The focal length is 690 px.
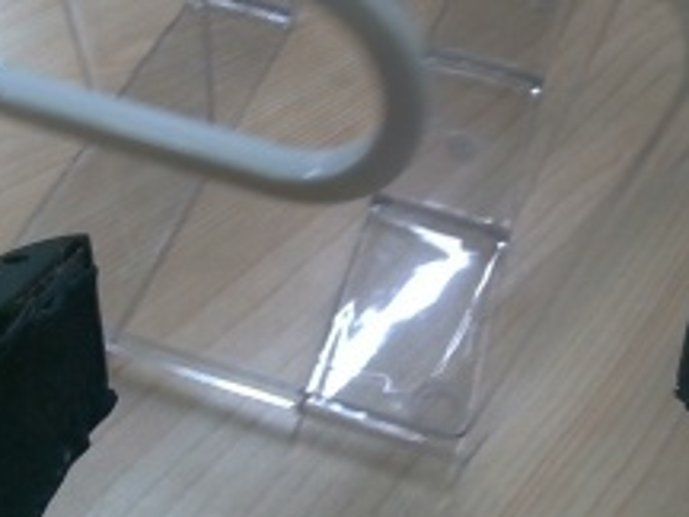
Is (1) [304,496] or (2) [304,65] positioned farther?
(2) [304,65]

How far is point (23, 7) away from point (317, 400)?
197 millimetres

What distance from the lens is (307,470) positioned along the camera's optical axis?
0.176m

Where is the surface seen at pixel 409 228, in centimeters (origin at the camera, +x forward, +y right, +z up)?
(22.5, 2.1, 1.0)

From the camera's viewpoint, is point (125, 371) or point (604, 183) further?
point (604, 183)

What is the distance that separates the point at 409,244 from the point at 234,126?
76 millimetres

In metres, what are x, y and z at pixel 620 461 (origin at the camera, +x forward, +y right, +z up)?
(0.185, 0.075, -0.055)

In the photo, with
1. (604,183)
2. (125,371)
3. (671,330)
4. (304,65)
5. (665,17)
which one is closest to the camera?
(125,371)

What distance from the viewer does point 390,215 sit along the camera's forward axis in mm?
228

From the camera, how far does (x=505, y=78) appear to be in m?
0.273

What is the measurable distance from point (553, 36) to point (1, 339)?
10.63 inches

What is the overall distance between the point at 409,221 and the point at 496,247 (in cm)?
2.9

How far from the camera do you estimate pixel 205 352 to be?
193 mm

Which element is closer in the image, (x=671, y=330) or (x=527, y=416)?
(x=527, y=416)

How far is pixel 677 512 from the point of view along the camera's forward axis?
179 mm

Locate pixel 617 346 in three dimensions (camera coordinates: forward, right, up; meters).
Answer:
(0.207, 0.082, -0.026)

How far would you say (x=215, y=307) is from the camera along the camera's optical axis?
202mm

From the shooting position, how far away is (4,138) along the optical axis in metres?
0.231

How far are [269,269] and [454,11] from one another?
153 mm

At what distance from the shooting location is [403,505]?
17.3cm

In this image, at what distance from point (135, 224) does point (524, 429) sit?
0.131m

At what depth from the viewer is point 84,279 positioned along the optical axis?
92 millimetres

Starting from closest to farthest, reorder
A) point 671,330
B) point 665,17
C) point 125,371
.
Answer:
1. point 125,371
2. point 671,330
3. point 665,17
